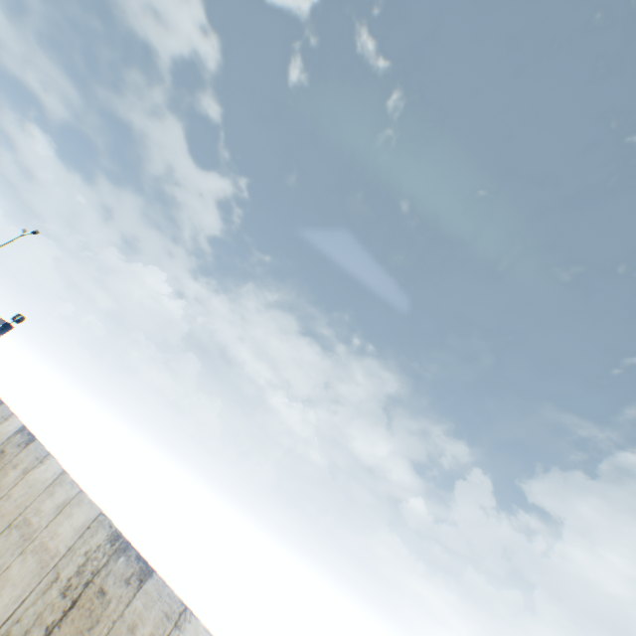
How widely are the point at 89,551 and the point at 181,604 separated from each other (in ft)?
9.96

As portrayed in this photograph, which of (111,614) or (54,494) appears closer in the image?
(111,614)

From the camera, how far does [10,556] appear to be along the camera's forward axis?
320 inches

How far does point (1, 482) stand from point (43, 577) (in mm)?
4295

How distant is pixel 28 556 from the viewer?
8000 mm

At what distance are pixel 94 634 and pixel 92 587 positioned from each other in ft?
2.97

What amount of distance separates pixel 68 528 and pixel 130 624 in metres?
3.37

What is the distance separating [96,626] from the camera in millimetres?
6562

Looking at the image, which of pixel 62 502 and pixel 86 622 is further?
pixel 62 502

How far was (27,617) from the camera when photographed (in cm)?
701

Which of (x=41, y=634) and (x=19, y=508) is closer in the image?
(x=41, y=634)

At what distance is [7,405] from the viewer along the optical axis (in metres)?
12.7

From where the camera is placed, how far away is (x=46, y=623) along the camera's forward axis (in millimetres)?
6832

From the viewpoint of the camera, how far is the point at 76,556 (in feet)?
25.3

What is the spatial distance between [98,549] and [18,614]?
5.98 feet

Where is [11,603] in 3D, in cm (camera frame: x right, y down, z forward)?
(-704, 656, 730)

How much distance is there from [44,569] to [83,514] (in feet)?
4.01

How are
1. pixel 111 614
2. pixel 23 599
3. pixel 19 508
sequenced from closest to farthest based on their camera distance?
pixel 111 614, pixel 23 599, pixel 19 508

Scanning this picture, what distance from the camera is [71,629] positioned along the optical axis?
664 centimetres

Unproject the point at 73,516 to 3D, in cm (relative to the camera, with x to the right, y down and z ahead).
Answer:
(-655, 530, 850)

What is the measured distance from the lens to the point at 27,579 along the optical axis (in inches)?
299

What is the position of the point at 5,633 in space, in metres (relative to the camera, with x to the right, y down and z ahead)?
(-6.77, 6.84, 6.89)

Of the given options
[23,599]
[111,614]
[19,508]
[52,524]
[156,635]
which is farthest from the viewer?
[19,508]
